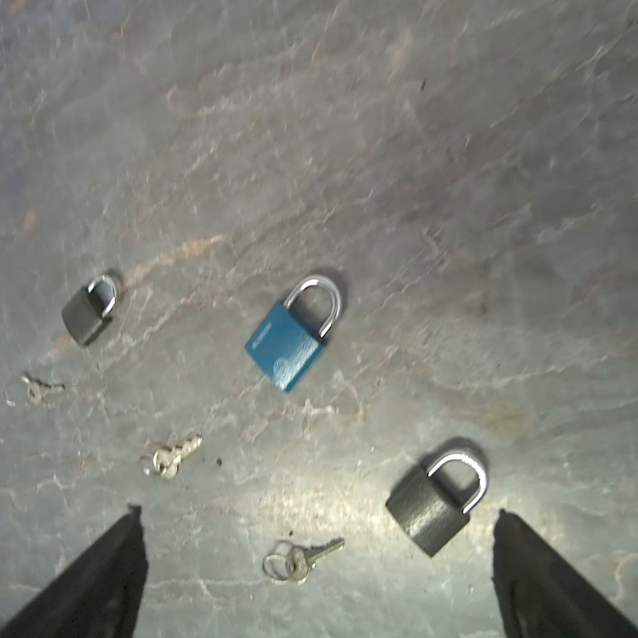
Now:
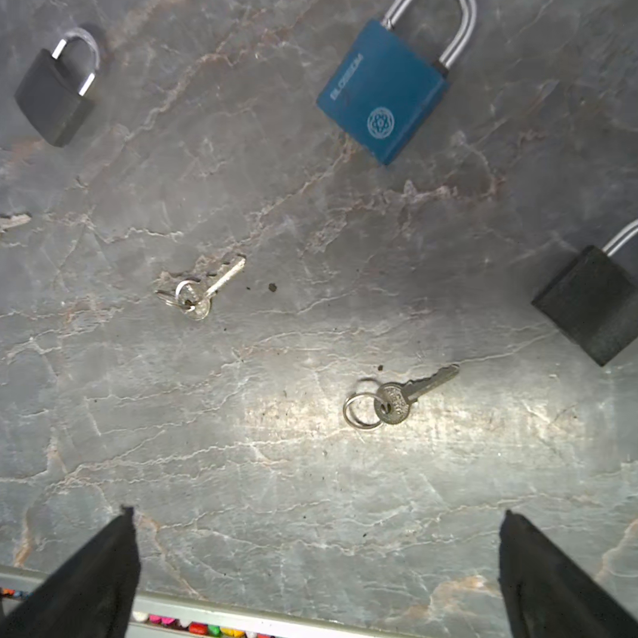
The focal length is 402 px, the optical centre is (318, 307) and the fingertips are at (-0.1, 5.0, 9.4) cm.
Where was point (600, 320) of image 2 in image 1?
[425, 523]
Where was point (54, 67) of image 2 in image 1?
[87, 298]
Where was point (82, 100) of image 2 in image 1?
[103, 320]
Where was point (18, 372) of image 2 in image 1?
[43, 500]
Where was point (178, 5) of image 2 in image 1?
[168, 265]
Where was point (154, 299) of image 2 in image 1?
[140, 459]
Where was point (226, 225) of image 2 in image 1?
[190, 413]
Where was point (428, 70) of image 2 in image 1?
[309, 340]
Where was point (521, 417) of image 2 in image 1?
[387, 586]
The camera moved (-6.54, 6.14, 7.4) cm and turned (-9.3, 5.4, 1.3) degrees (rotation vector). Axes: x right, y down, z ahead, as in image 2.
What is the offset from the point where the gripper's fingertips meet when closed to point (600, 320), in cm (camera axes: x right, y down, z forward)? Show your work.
Match in image 1: (425, 523)
Lens distortion: small
With the camera's turn undone = (425, 523) rotated by (9.3, -5.4, -1.3) degrees = (383, 440)
Parallax in x = 383 − 600 = -217 px
Pixels from centre = 383 − 318 = 65 px
Depth = (focal length × move right − pixels from centre × move ahead) / parallax = (402 × (-6.54) − 65 × 7.4) / (-217) = (-2629.08 − 481) / (-217) = -3110.08 / (-217) = 14.3 cm
Right of the camera = (x − centre x) × depth / focal length = (600 − 318) × 14.3 / 402 = 10.0 cm
Down from the camera = (y − centre y) × depth / focal length = (320 − 307) × 14.3 / 402 = 0.5 cm
Offset = (right, down, depth) − fingertips = (10.0, 0.5, 14.3) − (-0.1, 5.0, 9.4) = (10.1, -4.5, 4.9) cm
Between the fingers? no
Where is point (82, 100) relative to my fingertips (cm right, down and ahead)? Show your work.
Match in image 1: (103, 320)
Lens distortion: small, but non-square pixels can throw off triangulation
Estimated depth ≈ 19.5 cm
Right of the camera ≈ -11.5 cm
Down from the camera ≈ -9.4 cm
Offset = (right, down, depth) − fingertips = (-11.5, -9.4, 19.5) − (-0.1, 5.0, 9.4) = (-11.4, -14.4, 10.1) cm
Between the fingers? no
